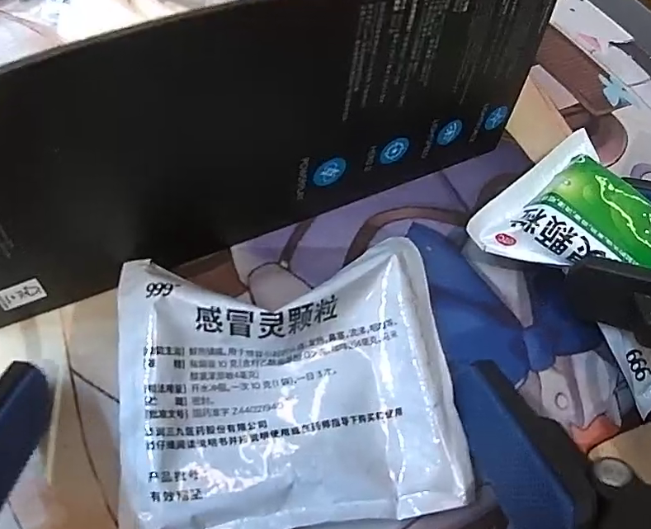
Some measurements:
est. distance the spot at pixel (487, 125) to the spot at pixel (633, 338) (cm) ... 8.3
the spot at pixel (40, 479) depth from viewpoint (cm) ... 9.9
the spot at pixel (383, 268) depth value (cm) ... 12.6
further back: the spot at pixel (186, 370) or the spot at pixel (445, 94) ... spot at pixel (445, 94)
